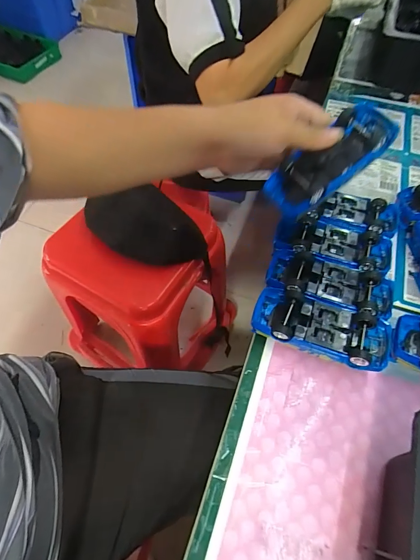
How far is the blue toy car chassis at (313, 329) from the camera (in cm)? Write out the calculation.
Edge pixels: (253, 309), (391, 351)
True span ≈ 14.9 cm
Apparent span = √((391 - 253)² + (351 - 309)²) = 144 px
Focal length ≈ 330 px
Distance = focal length · true span / apparent span = 330 · 14.9 / 144 = 34.1 cm
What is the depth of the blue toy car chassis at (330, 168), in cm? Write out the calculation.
Edge pixels: (275, 206), (386, 116)
True span ≈ 14.4 cm
Apparent span = √((386 - 275)² + (206 - 116)²) = 143 px
Distance = focal length · true span / apparent span = 330 · 14.4 / 143 = 33.2 cm
